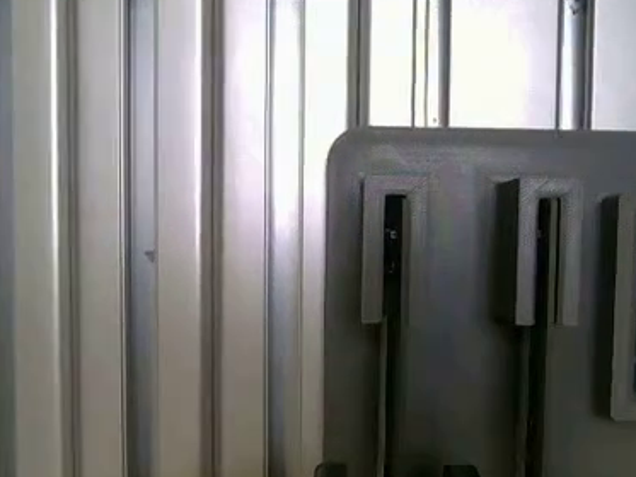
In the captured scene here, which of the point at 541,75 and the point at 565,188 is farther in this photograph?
the point at 541,75

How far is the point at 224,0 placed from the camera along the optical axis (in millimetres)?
192

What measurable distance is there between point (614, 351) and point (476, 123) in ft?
0.234

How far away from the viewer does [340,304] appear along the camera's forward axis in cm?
17.9

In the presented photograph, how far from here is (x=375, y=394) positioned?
0.178m

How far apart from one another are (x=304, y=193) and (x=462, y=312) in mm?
55

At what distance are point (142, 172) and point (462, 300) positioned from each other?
9.6cm

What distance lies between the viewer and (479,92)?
18.7cm

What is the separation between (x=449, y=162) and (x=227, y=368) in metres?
0.084

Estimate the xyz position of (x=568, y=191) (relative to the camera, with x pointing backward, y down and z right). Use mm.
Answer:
(-155, -11, 58)

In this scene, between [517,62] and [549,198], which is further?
[517,62]

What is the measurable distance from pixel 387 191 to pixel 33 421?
0.121m

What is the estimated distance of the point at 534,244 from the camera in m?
0.157

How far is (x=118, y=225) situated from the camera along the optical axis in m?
0.192

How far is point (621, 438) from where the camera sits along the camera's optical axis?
0.175m

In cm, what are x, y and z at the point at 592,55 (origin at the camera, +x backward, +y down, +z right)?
(-18.6, -5.1, 7.6)

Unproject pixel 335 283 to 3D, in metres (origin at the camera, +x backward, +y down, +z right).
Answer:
(-0.179, 0.012, 0.005)

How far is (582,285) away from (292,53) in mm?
102

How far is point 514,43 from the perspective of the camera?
0.187m

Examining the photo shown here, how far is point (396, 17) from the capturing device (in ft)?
0.620

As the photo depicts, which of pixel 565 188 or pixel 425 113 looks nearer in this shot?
pixel 565 188
